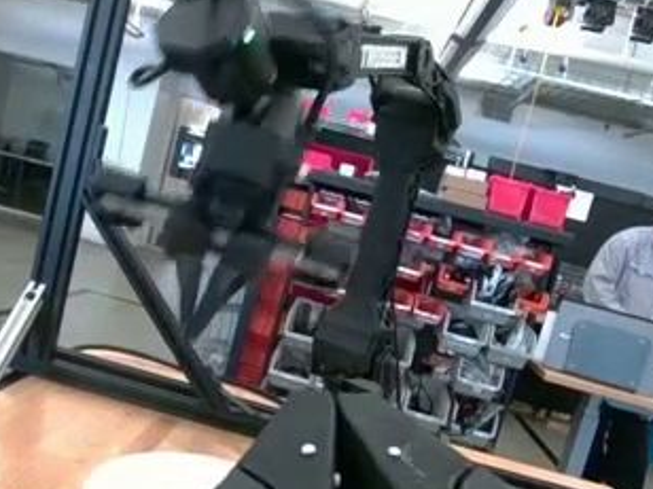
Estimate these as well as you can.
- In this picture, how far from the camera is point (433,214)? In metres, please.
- 2.274 m
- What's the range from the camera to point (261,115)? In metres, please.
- 0.481 m
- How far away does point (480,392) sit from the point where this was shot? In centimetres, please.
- 216.5 cm
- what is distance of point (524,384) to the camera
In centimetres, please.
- 247.2 cm
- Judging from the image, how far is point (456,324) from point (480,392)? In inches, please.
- 8.8 in
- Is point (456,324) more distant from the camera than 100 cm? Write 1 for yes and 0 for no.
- 1
